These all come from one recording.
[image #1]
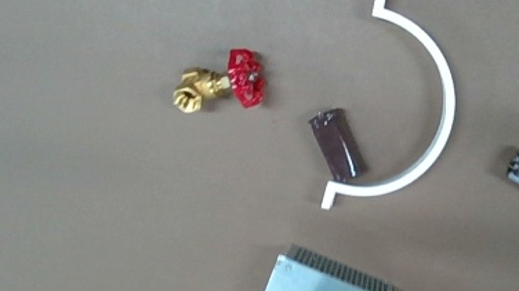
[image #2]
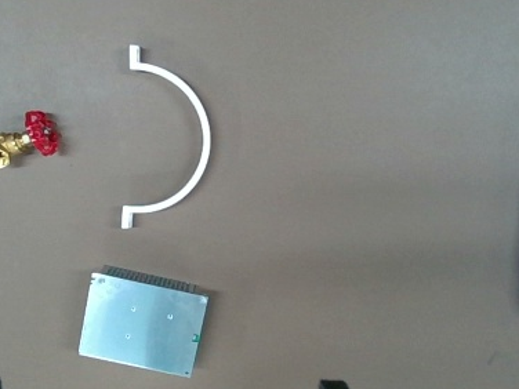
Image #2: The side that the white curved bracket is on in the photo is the left.
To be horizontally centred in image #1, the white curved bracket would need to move left.
